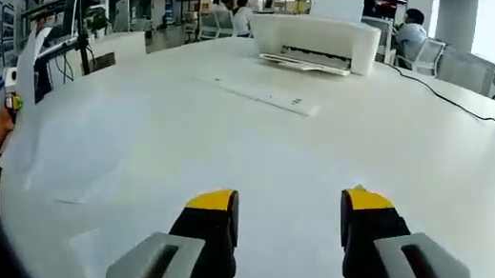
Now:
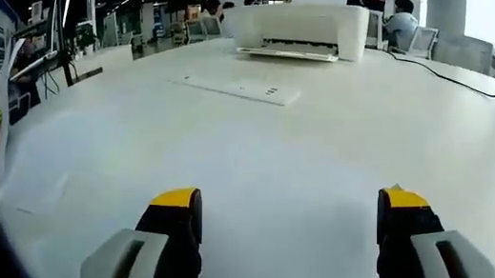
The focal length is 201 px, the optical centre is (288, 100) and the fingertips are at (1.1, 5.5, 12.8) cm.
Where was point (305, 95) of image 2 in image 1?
[323, 108]
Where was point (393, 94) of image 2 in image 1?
[395, 112]
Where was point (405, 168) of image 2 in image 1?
[403, 185]
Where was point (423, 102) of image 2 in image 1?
[420, 121]
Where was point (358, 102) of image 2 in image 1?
[366, 116]
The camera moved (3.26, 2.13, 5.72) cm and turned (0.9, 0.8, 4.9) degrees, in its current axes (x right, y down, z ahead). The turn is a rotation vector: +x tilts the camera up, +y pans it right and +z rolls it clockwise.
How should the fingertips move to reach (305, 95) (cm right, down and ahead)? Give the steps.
In image 1: (323, 108)
Lens distortion: small
With the camera's turn undone = (323, 108) rotated by (-0.9, -0.8, -4.9) degrees = (321, 108)
Shift in x = 321 - 305 = 16 px
Pixels from centre = 321 - 288 = 33 px
Depth = (focal length * move right - pixels from centre * move ahead) / shift = (201 * 3.26 - 33 * 5.72) / 16 = (655.26 - 188.76) / 16 = 466.5 / 16 = 29.2 cm
Right of the camera = (x - centre x) * depth / focal length = (305 - 288) * 29.2 / 201 = 2.5 cm
Down from the camera = (y - centre y) * depth / focal length = (95 - 100) * 29.2 / 201 = -0.7 cm
From the fingertips = (right, down, depth) - fingertips = (2.5, -0.7, 29.2) - (1.1, 5.5, 12.8) = (1.4, -6.2, 16.4) cm
Between the fingers? no
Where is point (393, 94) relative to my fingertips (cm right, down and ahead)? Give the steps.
In image 1: (395, 112)
Lens distortion: too large to triangulate
Estimated depth: about 29.7 cm
Right of the camera: about 17.1 cm
Down from the camera: about -1.0 cm
From the fingertips = (right, down, depth) - fingertips = (17.1, -1.0, 29.7) - (1.1, 5.5, 12.8) = (16.0, -6.5, 16.9) cm
Between the fingers? no
